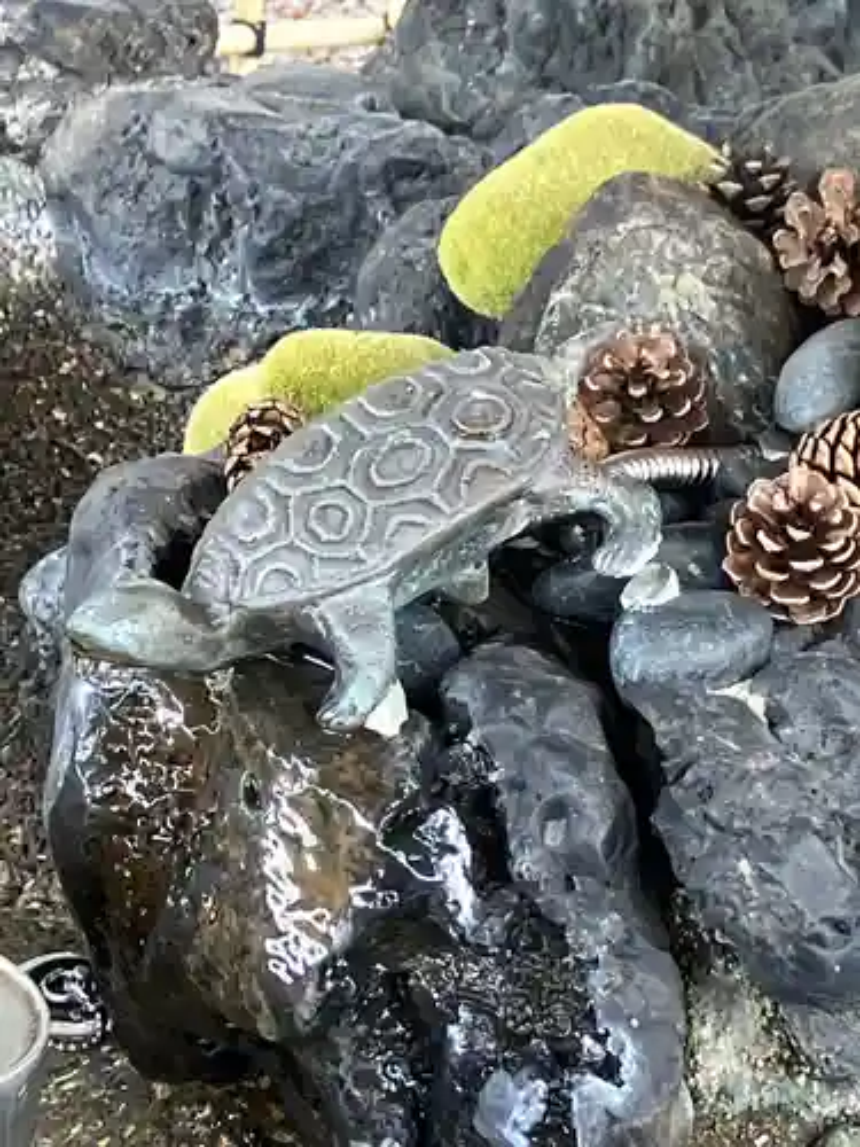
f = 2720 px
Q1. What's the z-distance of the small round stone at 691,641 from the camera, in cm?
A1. 118.0

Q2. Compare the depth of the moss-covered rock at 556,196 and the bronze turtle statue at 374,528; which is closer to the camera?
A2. bronze turtle statue

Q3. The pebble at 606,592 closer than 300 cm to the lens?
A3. yes

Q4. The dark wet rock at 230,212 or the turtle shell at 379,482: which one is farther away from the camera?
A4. dark wet rock

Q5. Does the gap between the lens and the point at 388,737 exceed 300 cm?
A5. no

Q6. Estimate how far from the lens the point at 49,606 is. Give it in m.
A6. 1.431

